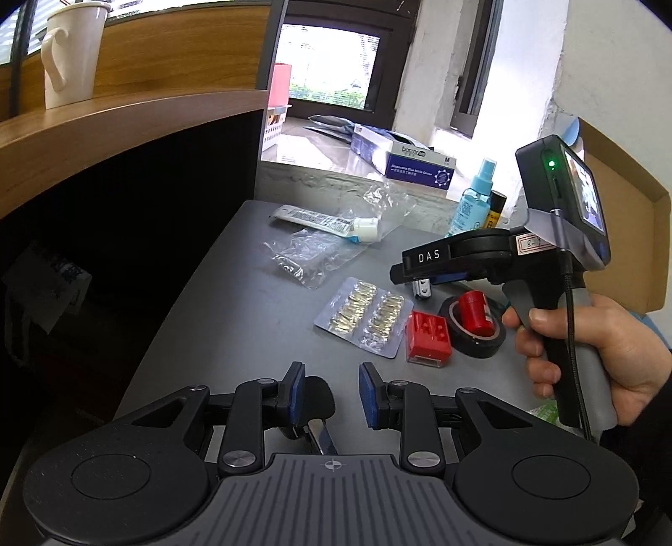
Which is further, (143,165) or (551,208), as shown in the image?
(143,165)

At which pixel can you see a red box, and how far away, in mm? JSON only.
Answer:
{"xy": [429, 338], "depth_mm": 231}

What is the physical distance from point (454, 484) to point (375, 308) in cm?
22.9

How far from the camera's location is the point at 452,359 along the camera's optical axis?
24.7cm

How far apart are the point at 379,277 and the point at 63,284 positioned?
600 mm

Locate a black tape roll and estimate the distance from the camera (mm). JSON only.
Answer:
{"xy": [479, 348], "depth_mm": 247}

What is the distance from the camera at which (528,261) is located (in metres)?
0.170

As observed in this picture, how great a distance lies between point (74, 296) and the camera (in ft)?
1.524

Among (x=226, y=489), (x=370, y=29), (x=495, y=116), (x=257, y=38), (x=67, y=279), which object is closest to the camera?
(x=226, y=489)

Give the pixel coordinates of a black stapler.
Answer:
(315, 414)

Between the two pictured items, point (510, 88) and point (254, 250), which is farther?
point (510, 88)

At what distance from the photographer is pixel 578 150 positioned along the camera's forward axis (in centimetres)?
32.6

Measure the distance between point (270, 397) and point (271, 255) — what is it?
0.223m

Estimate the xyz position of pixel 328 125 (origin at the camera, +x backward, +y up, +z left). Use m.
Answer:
(-0.803, 0.471, 0.015)

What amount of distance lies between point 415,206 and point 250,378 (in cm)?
36.7

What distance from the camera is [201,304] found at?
245 mm

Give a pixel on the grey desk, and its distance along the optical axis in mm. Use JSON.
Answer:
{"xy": [235, 319], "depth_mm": 239}

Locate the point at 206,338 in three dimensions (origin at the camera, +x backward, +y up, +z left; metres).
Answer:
(-0.218, -0.034, 0.094)

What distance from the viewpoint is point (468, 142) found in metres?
0.688

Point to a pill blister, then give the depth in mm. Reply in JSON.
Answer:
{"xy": [366, 317], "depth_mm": 267}

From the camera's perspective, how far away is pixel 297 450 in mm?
164

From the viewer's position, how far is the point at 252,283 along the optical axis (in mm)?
279
